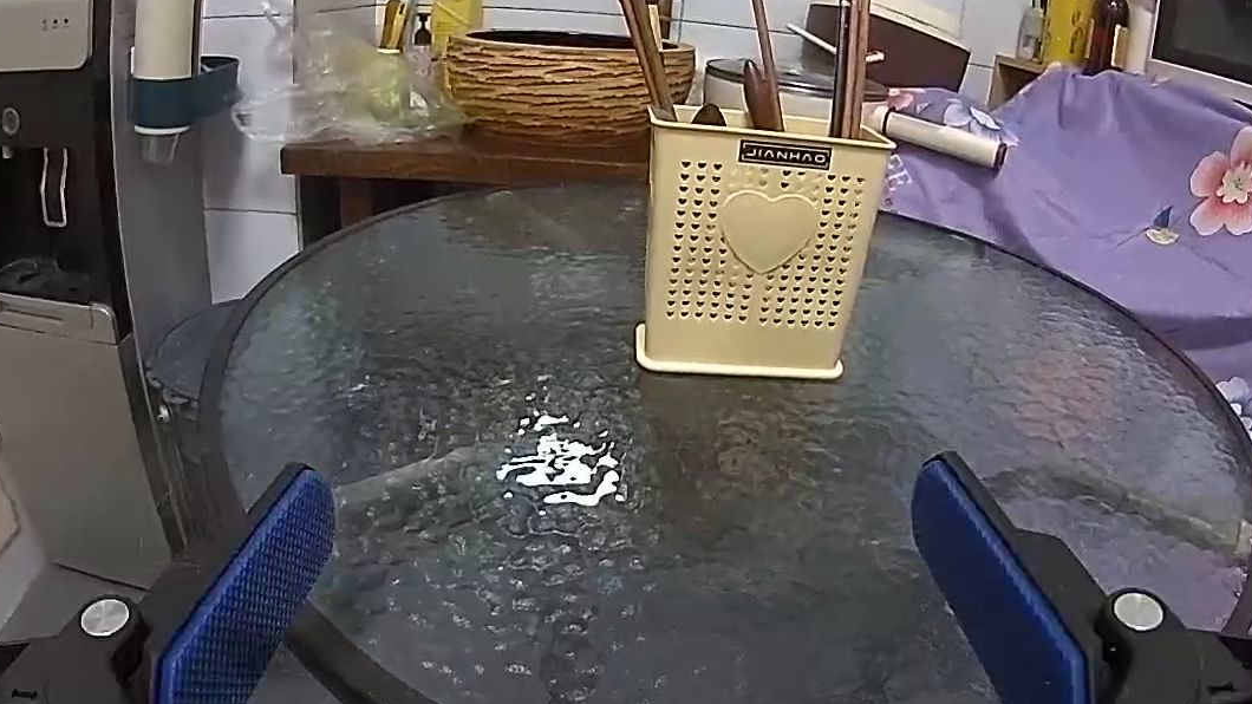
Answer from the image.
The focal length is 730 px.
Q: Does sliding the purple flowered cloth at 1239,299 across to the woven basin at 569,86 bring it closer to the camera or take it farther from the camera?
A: farther
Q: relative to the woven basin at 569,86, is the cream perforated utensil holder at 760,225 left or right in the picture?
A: right
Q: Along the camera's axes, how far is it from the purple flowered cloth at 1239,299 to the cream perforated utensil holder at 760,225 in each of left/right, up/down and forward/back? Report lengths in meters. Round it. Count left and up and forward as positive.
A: (0.64, 0.07, -0.21)
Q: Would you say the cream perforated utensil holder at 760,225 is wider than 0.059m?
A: yes
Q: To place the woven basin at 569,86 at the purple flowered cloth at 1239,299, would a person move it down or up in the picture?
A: down
